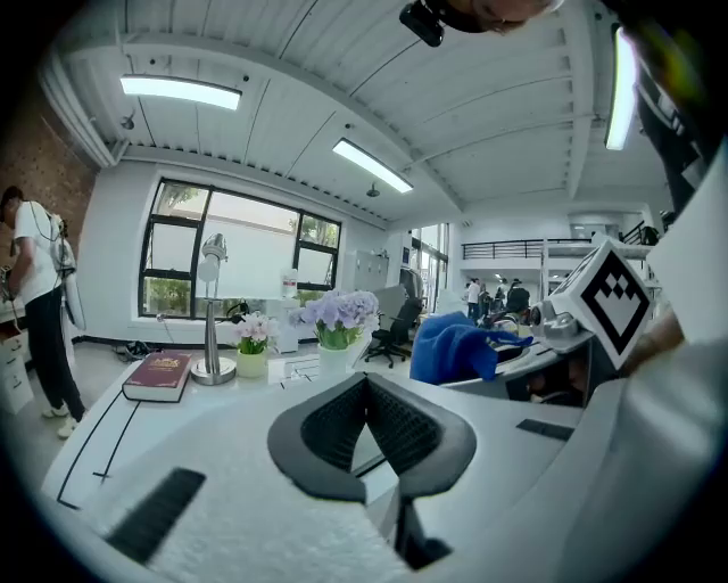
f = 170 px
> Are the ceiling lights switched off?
No, they're lit.
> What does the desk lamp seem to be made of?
It seems to be made of shiny silver metal.
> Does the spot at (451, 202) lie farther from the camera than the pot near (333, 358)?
Yes
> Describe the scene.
A gripper with dark textured fingers is held over a white table with a dark red book, a silver lamp and potted flowers. Behind it is a bright, high-ceilinged workspace with a large window, an office chair and a blue fabric item. A person in a white top and dark trousers stands at the left, and more people are in the background.
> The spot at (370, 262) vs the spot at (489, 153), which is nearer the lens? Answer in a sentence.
Between the spot at (489, 153) and the spot at (370, 262), the nearer to the camera turns out to be the spot at (489, 153).
